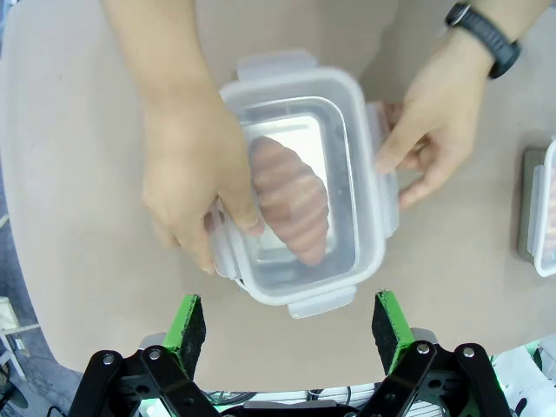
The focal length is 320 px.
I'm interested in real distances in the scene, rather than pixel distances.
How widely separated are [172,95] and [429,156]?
0.199 metres

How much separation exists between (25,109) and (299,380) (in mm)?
538

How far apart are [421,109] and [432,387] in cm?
18.1

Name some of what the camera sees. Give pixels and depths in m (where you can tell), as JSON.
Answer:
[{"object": "clear lid", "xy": [300, 179]}, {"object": "bread", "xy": [292, 204], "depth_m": 0.275}]

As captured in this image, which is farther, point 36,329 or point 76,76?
point 36,329

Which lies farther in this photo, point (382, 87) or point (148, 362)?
point (382, 87)

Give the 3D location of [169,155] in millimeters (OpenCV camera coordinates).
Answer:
(-63, -34, 176)

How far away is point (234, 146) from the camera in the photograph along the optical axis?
0.190m

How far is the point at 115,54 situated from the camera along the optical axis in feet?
0.975

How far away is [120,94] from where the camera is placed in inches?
12.19

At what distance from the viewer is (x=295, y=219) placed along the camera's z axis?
0.278 metres

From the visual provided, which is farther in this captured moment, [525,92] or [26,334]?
[26,334]

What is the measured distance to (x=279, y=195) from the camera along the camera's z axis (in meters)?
0.274

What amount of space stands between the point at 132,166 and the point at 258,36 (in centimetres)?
20.0

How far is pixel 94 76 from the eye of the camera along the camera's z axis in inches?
11.91

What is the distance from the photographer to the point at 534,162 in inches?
12.18

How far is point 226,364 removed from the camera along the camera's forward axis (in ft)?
1.319

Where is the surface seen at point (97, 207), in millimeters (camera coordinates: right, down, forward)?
(-220, -7, 343)
